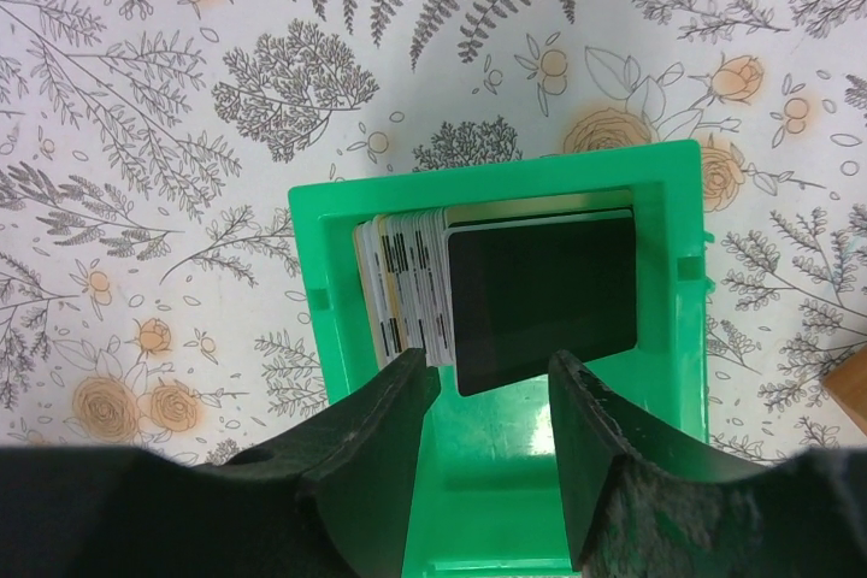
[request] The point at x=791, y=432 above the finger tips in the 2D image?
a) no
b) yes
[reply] a)
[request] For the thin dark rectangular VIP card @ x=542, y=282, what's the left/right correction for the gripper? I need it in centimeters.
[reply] Right 1.9 centimeters
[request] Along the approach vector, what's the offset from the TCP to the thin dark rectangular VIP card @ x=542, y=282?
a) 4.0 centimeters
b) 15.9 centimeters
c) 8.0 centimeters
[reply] a)
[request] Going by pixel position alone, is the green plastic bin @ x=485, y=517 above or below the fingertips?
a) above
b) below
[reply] b)
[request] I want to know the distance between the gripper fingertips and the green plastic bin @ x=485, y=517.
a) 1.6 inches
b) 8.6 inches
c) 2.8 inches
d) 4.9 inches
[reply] d)
